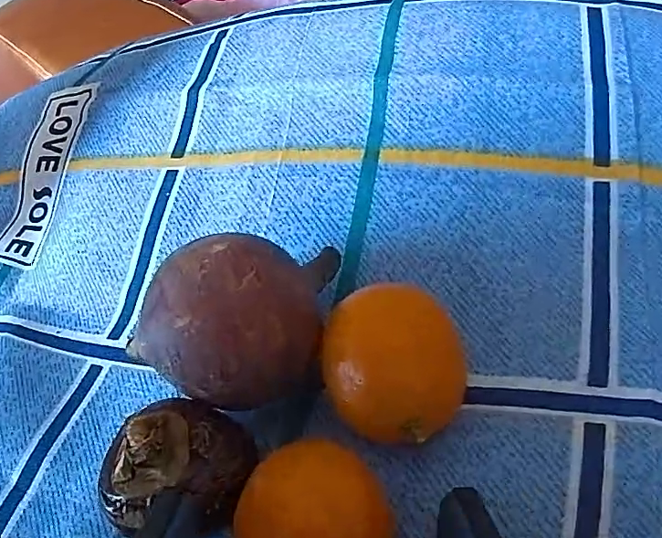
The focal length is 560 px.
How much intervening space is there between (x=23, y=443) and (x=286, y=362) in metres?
0.10

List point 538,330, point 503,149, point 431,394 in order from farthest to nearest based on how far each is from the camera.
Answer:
point 503,149 → point 538,330 → point 431,394

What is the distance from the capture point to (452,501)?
98 mm

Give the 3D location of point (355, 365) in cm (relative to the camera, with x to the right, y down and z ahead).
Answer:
(0.6, 2.1, 12.3)

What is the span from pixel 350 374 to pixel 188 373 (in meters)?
0.04

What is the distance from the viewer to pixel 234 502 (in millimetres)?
118

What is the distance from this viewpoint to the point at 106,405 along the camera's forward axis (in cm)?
16.4

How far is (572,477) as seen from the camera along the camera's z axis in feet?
0.38

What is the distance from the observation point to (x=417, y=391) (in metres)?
0.12

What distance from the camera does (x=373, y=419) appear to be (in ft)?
0.40

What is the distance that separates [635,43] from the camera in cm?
17.1

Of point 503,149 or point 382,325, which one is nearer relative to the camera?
point 382,325

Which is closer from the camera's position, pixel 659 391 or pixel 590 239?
pixel 659 391

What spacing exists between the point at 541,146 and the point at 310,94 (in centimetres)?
8.6

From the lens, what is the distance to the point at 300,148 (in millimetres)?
199

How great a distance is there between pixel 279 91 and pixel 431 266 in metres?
0.09

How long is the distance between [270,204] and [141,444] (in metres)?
0.10

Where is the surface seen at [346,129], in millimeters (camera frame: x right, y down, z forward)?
(6, -50, 197)

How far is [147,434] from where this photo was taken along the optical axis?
121 millimetres

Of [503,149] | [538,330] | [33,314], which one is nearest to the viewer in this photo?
[538,330]

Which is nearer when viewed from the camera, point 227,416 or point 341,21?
point 227,416

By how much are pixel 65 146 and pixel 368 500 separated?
22.1cm

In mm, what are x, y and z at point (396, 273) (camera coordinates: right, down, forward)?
(20, 1, 170)
